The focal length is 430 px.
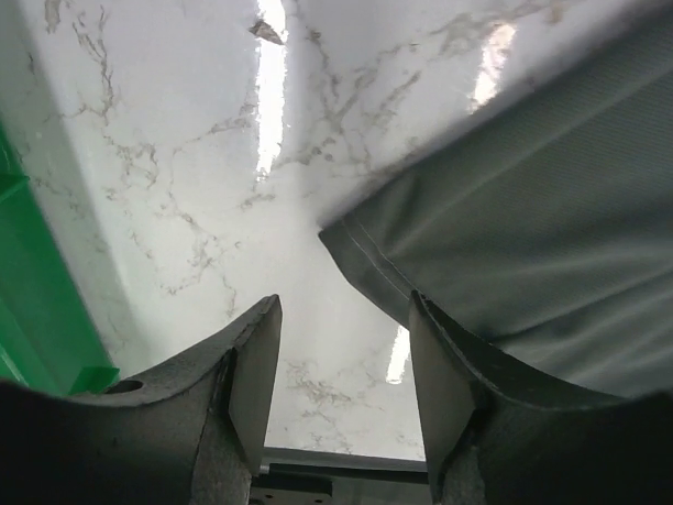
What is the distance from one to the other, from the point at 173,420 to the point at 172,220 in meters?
0.150

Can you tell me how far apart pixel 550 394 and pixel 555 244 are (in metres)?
0.142

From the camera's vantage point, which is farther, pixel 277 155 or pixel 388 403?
pixel 388 403

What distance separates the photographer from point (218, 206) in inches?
7.49

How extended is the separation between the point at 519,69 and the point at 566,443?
13.8cm

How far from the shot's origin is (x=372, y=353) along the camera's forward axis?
247 mm

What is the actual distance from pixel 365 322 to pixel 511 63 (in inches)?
5.56

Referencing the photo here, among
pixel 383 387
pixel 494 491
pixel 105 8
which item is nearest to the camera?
pixel 494 491

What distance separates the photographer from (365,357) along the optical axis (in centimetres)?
24.9

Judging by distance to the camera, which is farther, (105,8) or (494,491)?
(105,8)

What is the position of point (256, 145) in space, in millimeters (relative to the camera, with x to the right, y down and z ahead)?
(-32, -42, 172)

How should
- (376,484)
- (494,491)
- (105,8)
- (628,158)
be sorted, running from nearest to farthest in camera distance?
(494,491) < (105,8) < (628,158) < (376,484)

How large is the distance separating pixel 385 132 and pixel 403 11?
4.2 centimetres

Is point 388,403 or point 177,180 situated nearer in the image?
point 177,180

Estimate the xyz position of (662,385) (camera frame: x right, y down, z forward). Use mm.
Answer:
(196, 80, 251)

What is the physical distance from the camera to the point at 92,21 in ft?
0.482

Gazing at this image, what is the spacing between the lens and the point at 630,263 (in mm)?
193

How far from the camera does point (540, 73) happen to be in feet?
0.488

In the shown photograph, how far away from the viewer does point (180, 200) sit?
0.622ft

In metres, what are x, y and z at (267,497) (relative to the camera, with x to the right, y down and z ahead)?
(-0.055, 0.196, 0.342)

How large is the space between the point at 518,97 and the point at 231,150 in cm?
11.1

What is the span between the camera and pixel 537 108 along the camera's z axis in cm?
15.6

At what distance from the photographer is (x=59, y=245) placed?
209 millimetres
